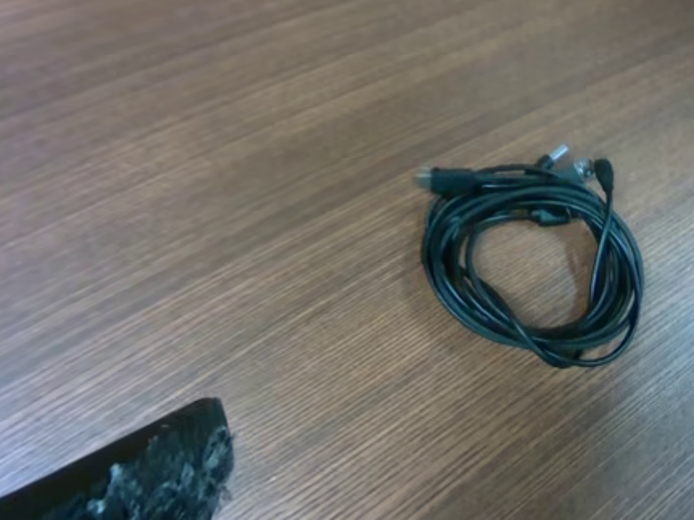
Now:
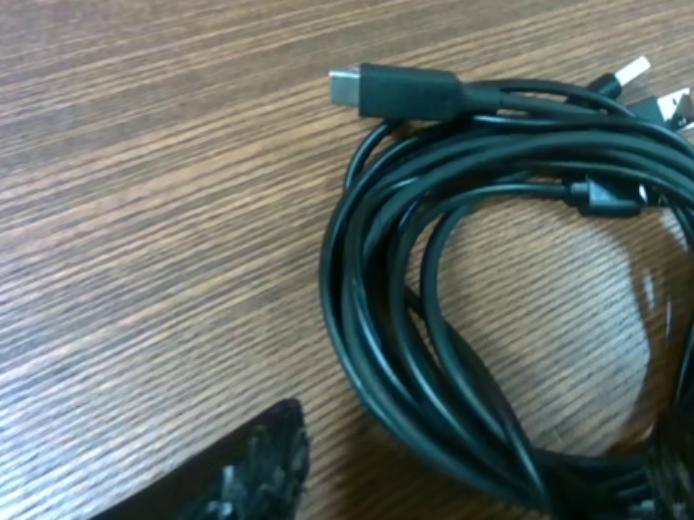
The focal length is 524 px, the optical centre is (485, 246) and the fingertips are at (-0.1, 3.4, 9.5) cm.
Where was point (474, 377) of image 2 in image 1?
[493, 297]
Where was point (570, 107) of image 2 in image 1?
[527, 176]
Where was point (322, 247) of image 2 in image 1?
[421, 251]
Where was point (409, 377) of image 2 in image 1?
[466, 300]
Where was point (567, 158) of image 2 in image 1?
[528, 199]
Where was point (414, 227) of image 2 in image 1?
[460, 239]
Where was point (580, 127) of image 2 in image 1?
[533, 185]
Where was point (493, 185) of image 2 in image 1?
[494, 216]
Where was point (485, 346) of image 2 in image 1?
[497, 289]
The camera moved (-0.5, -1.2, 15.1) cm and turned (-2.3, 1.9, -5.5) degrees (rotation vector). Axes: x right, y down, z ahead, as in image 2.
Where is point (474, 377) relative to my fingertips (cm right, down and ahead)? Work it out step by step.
Match in image 1: (493, 297)
Lens distortion: small
With the camera's turn undone = (493, 297) rotated by (2.3, -1.9, 5.5) degrees = (472, 276)
Disparity in y = 276 − 377 = -101 px
Pixels from centre = 276 − 246 = 30 px
Depth = (focal length × move down − pixels from centre × move ahead) ÷ disparity = (524 × (-1.2) − 30 × 15.1) ÷ (-101) = (-628.8 − 453) ÷ (-101) = -1081.8 ÷ (-101) = 10.7 cm
Right of the camera = (x − centre x) × depth ÷ focal length = (474 − 485) × 10.7 ÷ 524 = -0.2 cm
Down from the camera = (y − centre y) × depth ÷ focal length = (377 − 246) × 10.7 ÷ 524 = 2.7 cm
Offset = (right, down, depth) − fingertips = (-0.2, 2.7, 10.7) − (-0.1, 3.4, 9.5) = (-0.1, -0.7, 1.2) cm
Between the fingers? maybe
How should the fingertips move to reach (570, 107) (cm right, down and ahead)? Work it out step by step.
Match in image 1: (527, 176)
Lens distortion: small
With the camera's turn undone = (527, 176) rotated by (2.3, -1.9, 5.5) degrees = (517, 158)
Disparity in x = 517 − 570 = -53 px
Pixels from centre = 517 − 485 = 32 px
Depth = (focal length × move right − pixels from centre × move ahead) ÷ disparity = (524 × (-0.5) − 32 × 15.1) ÷ (-53) = (-262 − 483.2) ÷ (-53) = -745.2 ÷ (-53) = 14.1 cm
Right of the camera = (x − centre x) × depth ÷ focal length = (570 − 485) × 14.1 ÷ 524 = 2.3 cm
Down from the camera = (y − centre y) × depth ÷ focal length = (107 − 246) × 14.1 ÷ 524 = -3.7 cm
Offset = (right, down, depth) − fingertips = (2.3, -3.7, 14.1) − (-0.1, 3.4, 9.5) = (2.4, -7.1, 4.6) cm
Between the fingers? no
